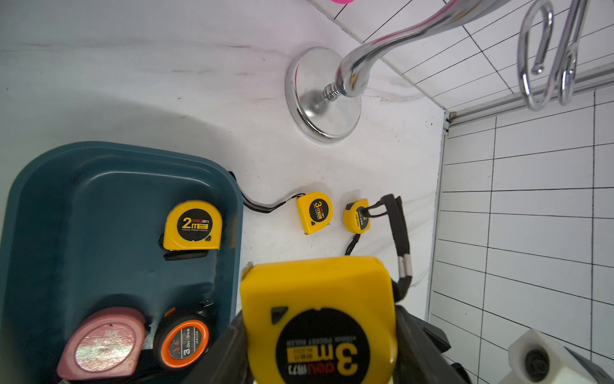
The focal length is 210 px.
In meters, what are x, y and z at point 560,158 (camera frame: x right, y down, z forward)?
(0.526, -0.068, 0.462)

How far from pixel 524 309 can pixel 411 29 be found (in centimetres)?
57.5

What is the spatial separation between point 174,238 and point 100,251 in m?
0.070

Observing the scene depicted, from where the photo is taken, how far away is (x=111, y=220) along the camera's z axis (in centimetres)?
22.9

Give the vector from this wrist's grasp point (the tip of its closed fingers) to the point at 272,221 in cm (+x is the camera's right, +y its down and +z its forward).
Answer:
(-6.6, -0.8, 23.5)

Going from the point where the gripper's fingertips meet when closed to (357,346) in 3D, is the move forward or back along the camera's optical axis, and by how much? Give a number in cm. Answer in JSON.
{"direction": "back", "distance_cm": 2.0}

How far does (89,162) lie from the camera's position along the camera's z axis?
20.0cm

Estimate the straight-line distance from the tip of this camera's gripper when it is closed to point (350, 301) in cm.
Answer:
2.8

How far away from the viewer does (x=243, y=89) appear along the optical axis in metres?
0.306

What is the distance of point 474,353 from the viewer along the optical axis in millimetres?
511

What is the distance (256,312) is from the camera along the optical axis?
0.243ft

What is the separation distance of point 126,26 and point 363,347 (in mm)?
355

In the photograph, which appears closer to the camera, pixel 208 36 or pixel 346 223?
pixel 208 36

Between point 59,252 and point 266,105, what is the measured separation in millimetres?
273

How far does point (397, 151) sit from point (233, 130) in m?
0.363

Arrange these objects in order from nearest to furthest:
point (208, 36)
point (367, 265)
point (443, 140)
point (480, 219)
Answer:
point (367, 265)
point (208, 36)
point (480, 219)
point (443, 140)

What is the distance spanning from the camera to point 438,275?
60.4 centimetres

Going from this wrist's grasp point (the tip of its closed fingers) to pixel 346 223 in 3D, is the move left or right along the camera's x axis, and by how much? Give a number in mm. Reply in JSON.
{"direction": "right", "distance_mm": 57}

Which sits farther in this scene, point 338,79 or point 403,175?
point 403,175

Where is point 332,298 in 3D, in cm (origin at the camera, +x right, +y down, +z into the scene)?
(0.6, 3.4, 7.4)

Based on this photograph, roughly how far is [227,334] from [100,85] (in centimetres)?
29.1

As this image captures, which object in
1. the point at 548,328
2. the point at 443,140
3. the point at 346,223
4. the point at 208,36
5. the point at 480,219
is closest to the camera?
the point at 208,36

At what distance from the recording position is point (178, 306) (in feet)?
0.856

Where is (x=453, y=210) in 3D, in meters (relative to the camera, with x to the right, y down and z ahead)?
(0.390, 0.047, 0.608)

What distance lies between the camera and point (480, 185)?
56.9cm

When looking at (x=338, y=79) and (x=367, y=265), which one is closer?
(x=367, y=265)

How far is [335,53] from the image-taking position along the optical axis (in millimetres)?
375
